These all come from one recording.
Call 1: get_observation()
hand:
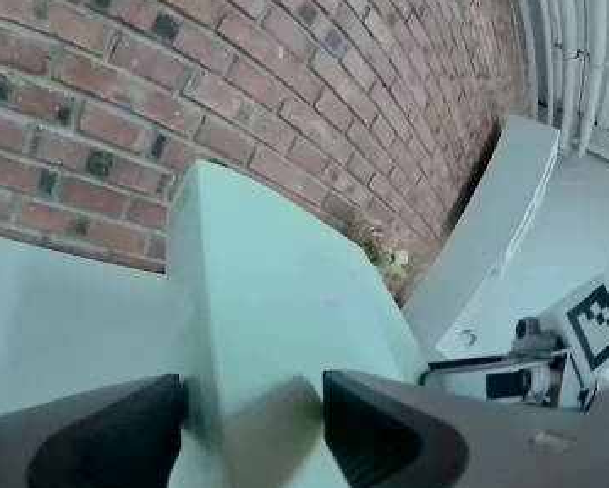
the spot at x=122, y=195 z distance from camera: 0.35 m
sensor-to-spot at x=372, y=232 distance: 0.65 m
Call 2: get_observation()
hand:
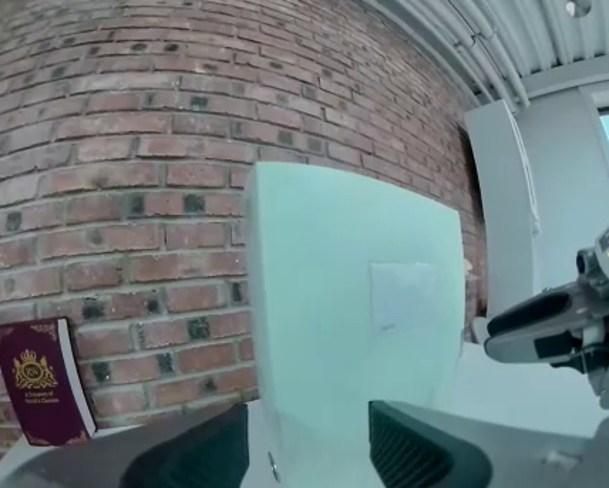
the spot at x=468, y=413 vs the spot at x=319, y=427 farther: The spot at x=468, y=413
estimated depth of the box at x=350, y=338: 0.13 m
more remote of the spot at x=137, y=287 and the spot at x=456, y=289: The spot at x=137, y=287
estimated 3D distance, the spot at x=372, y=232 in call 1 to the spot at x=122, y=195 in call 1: 0.56 m
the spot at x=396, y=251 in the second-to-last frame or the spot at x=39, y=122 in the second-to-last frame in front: The spot at x=39, y=122 in the second-to-last frame
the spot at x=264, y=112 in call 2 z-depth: 0.49 m
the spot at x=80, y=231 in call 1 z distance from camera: 0.32 m
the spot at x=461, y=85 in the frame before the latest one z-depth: 0.79 m
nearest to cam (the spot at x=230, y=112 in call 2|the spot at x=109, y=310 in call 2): The spot at x=109, y=310 in call 2
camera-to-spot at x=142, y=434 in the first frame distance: 0.05 m
